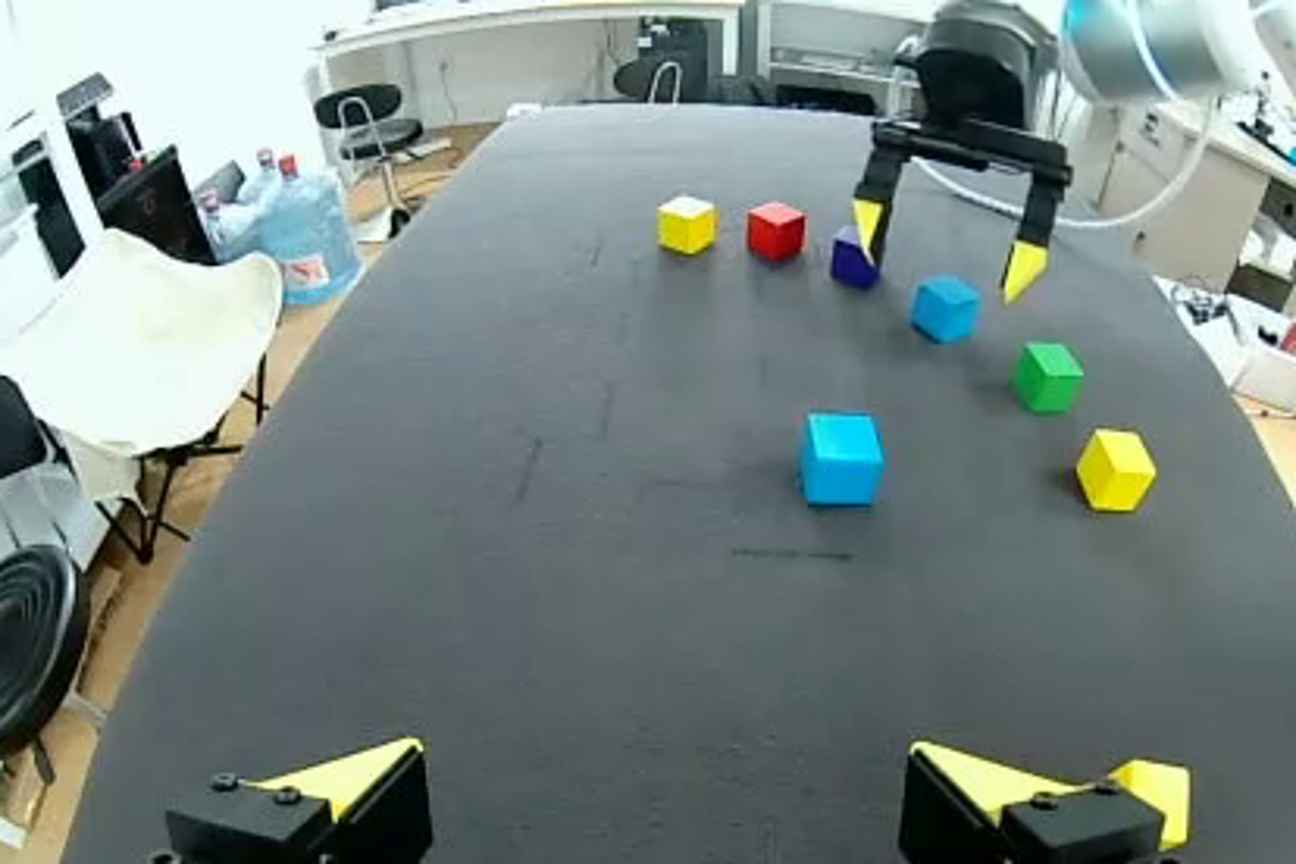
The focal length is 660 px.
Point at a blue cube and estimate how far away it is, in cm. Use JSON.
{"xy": [843, 452], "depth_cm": 28.3}
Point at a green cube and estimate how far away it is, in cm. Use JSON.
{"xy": [1047, 374], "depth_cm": 32.2}
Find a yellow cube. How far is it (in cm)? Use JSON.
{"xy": [1116, 468], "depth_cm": 27.5}
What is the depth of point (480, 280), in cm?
44.3
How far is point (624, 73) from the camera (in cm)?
163.5
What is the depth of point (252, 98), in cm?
181.7
